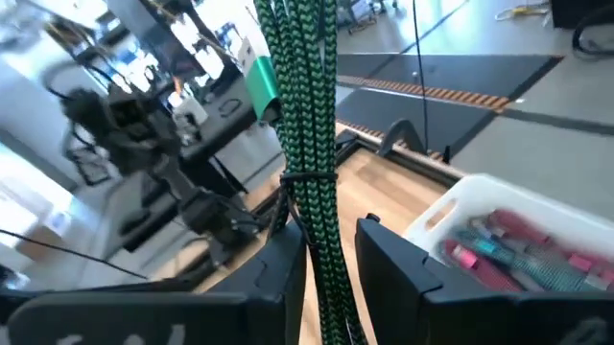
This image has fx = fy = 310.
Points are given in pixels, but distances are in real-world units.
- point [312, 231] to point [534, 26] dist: 9.1 ft
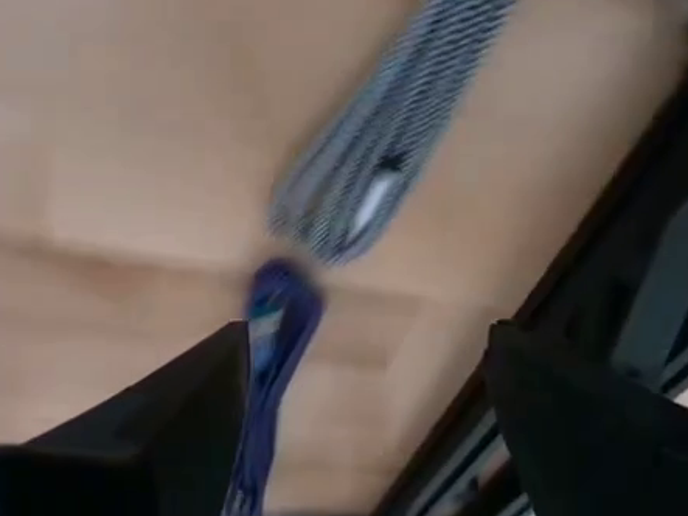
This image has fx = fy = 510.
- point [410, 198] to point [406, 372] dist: 0.3 ft
